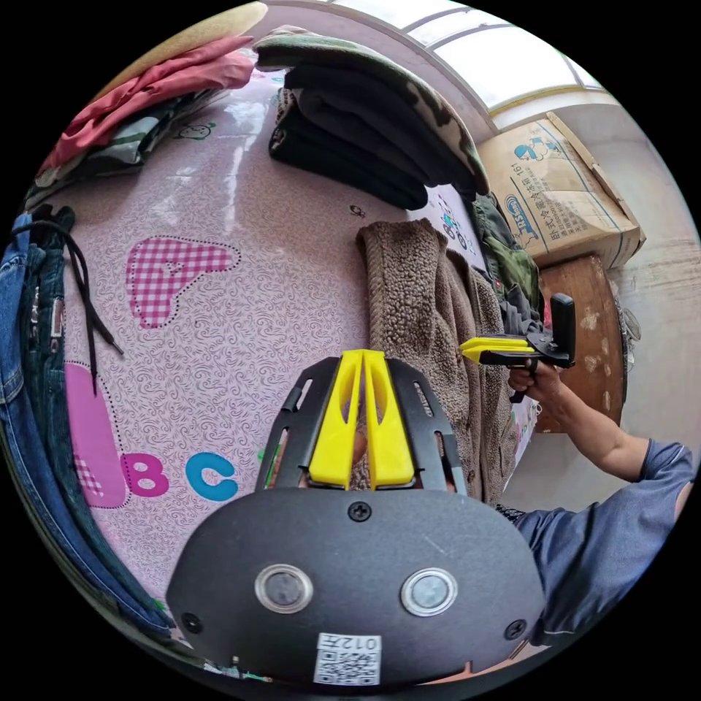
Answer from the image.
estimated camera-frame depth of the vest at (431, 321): 28.2 cm.
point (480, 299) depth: 47.0 cm.
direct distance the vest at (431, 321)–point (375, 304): 9.5 cm.
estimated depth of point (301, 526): 4.3 cm.
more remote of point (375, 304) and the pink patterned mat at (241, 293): Point (375, 304).
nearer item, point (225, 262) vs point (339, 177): Point (225, 262).
